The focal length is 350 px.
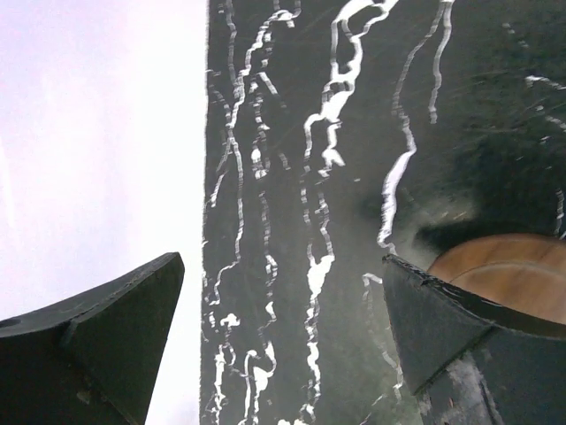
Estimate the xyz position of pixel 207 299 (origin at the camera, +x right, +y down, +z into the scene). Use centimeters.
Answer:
(-6.4, 7.0, 28.7)

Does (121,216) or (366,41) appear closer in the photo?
(366,41)

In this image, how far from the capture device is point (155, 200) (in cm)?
27.6

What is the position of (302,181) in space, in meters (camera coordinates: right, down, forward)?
(0.011, -0.020, 0.202)

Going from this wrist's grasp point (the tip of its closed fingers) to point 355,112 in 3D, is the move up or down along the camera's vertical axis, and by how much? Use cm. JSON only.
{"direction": "up", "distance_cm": 7.1}

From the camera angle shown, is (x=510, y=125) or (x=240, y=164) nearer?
(x=510, y=125)

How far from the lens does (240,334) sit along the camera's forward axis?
0.265 meters

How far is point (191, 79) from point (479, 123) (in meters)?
0.193

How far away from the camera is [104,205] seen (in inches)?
10.00

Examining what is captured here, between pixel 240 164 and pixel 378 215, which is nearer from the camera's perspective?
pixel 378 215

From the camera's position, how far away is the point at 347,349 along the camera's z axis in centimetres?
20.2

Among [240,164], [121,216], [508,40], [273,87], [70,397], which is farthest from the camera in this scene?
[121,216]

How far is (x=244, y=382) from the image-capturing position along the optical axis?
273mm

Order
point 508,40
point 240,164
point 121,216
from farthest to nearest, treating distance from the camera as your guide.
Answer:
point 121,216
point 240,164
point 508,40

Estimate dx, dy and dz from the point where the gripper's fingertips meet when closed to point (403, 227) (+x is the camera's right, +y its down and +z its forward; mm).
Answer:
(60, -14, 18)

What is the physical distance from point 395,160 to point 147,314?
0.126m

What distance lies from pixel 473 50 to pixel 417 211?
0.070m

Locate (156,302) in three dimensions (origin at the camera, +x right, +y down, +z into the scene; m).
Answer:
(-0.045, 0.030, 0.121)

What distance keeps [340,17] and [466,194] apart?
0.345 ft

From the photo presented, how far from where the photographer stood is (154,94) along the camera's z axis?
10.04 inches

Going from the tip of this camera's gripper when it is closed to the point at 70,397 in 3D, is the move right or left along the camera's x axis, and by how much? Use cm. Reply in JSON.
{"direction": "left", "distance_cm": 4.5}

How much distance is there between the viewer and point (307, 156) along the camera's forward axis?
0.646ft

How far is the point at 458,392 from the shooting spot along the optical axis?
8.2 centimetres

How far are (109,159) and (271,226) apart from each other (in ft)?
0.425

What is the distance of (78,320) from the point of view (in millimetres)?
77

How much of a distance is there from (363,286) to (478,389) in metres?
0.114

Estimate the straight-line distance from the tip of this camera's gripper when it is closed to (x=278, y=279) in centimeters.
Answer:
8.3
